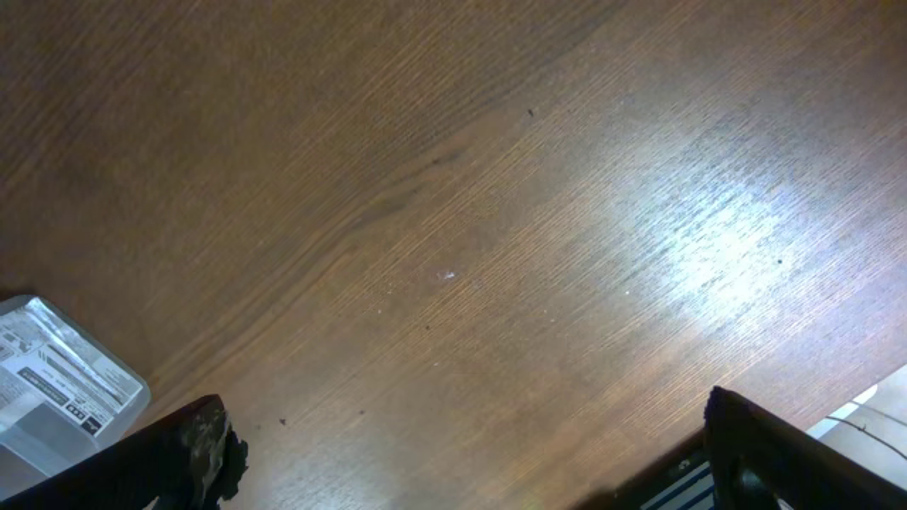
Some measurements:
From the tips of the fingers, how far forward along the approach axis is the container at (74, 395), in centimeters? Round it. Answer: About 14 cm.
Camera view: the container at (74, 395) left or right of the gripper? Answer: Left.
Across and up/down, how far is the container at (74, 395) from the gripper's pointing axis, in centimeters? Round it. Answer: 23 cm to the left, then 12 cm down.
